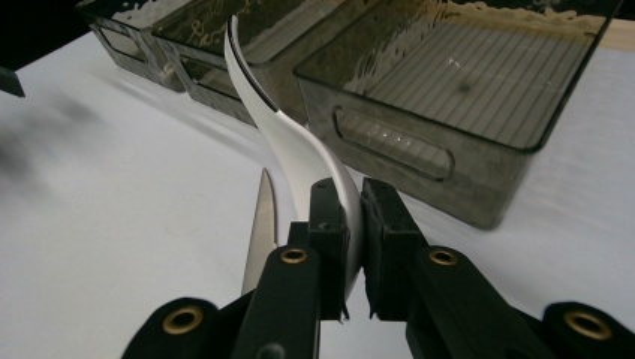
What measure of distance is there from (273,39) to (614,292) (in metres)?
0.396

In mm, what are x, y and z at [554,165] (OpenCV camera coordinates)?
(168, -10, 229)

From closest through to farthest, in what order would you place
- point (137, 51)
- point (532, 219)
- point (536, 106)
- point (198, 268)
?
point (532, 219), point (198, 268), point (536, 106), point (137, 51)

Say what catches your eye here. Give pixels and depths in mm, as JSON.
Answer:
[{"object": "bin", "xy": [418, 150], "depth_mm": 204}, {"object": "spoon", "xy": [289, 138], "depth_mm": 132}]

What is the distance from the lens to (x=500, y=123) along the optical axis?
25.9 cm

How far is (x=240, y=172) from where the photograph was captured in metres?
0.277

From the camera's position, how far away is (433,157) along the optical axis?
19.8 centimetres

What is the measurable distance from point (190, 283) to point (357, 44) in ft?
0.725

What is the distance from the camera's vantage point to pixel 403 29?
314mm

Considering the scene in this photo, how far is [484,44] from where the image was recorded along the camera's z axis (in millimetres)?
327

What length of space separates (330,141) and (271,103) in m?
0.115

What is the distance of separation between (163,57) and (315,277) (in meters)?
0.350

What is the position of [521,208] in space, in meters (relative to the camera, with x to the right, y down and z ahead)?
(0.134, 0.019, 0.212)

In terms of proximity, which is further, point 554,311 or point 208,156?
point 208,156

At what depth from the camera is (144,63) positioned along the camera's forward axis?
369 millimetres

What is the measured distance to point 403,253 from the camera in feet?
0.238

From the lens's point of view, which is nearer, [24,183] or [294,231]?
[294,231]

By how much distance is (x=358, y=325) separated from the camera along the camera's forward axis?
18.5 cm
